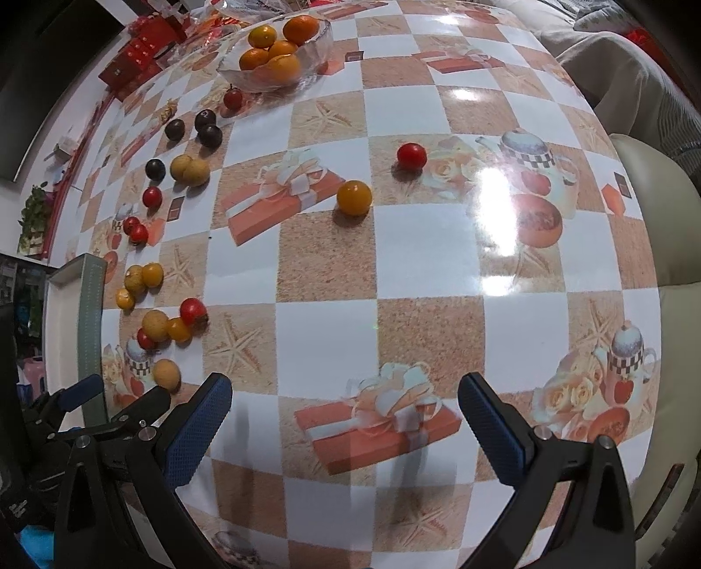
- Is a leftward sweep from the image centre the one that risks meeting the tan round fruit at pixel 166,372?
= yes
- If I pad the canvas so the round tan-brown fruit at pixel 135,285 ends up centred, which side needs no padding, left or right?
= right
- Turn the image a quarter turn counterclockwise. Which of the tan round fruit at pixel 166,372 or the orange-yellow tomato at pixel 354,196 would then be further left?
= the orange-yellow tomato
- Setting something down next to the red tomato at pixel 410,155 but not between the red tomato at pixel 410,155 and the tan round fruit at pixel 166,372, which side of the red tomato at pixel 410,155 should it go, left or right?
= right
